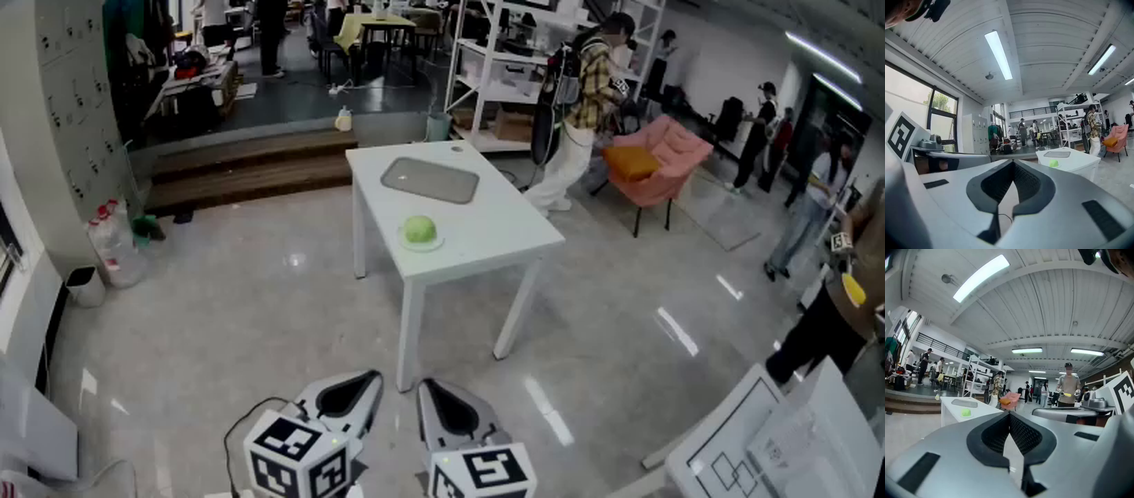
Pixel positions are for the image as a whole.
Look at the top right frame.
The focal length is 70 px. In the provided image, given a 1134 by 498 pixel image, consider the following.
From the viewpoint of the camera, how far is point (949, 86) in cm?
167.0

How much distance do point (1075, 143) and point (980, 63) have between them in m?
3.708

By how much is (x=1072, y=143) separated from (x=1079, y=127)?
26.12 inches

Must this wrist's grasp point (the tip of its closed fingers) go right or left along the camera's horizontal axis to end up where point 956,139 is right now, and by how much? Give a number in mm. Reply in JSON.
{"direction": "left", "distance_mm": 1704}

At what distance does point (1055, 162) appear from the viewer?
59.3 cm

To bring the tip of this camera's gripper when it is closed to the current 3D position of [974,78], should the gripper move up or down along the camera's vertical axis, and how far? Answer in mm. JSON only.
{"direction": "up", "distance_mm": 1420}

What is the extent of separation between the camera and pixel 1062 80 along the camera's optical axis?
6.915 feet

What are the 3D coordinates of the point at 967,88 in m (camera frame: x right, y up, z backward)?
(-1.484, 1.236, -2.247)

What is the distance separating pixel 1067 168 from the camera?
49.0 centimetres

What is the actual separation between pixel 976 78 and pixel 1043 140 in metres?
4.738

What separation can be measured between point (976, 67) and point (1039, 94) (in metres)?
2.494

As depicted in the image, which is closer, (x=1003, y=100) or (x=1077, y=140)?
(x=1077, y=140)

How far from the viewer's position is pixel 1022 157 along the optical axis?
2.761m

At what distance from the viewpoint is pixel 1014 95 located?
3.020 metres

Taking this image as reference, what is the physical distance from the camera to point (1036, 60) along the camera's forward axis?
4.667ft

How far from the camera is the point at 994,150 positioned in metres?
3.660

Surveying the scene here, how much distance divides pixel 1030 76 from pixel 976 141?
2.611 meters

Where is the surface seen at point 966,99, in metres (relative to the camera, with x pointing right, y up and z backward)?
(-1.531, 0.902, -2.373)

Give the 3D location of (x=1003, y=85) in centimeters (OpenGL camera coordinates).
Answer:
(-21.2, 137.7, -243.7)

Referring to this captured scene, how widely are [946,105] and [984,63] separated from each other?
171.9 cm

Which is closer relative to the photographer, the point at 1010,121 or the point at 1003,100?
the point at 1003,100

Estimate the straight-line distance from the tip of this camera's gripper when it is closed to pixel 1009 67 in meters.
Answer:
1.722

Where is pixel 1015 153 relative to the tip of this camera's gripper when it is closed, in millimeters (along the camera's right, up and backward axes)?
(250, -1191, -2916)

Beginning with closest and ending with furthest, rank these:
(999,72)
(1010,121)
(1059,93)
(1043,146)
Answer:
(999,72)
(1059,93)
(1043,146)
(1010,121)

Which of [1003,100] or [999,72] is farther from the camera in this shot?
[1003,100]

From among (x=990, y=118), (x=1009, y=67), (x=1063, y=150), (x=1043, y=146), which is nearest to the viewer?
(x=1063, y=150)

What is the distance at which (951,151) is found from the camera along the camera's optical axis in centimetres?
193.9
